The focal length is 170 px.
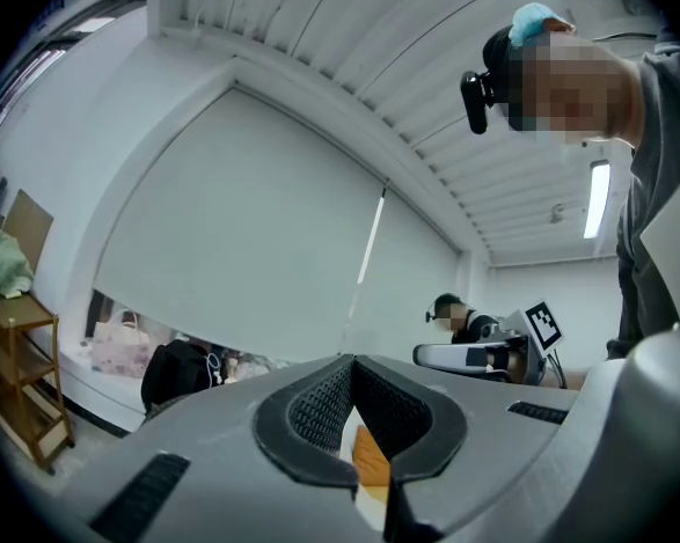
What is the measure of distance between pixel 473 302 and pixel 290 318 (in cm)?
248.2

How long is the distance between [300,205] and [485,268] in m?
3.202

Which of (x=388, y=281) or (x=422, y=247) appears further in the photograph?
(x=422, y=247)

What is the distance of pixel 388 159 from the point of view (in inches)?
57.66

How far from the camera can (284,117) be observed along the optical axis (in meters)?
1.163

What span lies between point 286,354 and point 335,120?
1.877m

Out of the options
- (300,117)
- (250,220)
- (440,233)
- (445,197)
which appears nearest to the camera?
(250,220)

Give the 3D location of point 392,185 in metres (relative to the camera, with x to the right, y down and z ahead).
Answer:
(0.540, -0.903, 1.681)

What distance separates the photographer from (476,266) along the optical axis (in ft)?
7.561

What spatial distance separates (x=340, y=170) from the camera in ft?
4.610

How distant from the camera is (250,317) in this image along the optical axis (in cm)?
100.0

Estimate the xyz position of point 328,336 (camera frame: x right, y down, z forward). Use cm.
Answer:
(-8.7, 47.7, 124.5)

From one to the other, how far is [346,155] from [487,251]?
2.813 metres

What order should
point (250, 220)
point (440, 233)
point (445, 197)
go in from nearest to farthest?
point (250, 220), point (445, 197), point (440, 233)

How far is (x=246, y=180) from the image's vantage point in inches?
40.21

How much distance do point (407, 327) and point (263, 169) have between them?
1856 millimetres

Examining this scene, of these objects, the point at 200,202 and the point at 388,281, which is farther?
the point at 388,281

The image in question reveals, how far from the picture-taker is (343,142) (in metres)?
1.405

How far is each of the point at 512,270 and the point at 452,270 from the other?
57.71 inches

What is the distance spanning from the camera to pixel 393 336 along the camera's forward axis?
1.552 m

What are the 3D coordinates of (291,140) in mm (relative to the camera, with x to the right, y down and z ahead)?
(-399, -1044, 1190)

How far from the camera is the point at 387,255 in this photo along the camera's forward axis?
1.592 m

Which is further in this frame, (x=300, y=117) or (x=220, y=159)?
(x=300, y=117)
